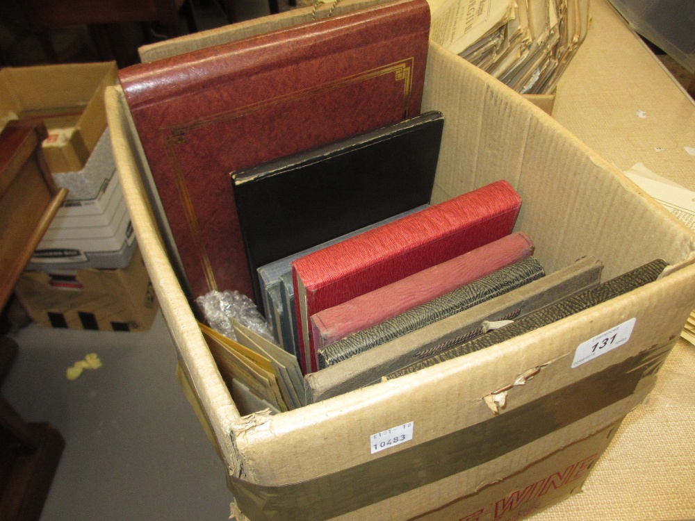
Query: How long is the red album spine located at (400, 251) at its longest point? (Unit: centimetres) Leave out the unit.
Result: 20.8
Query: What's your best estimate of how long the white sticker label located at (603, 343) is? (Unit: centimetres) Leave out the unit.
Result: 4.6
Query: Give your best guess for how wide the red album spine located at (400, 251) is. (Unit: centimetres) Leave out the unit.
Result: 4.7
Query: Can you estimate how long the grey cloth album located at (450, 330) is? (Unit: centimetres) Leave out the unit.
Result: 23.2
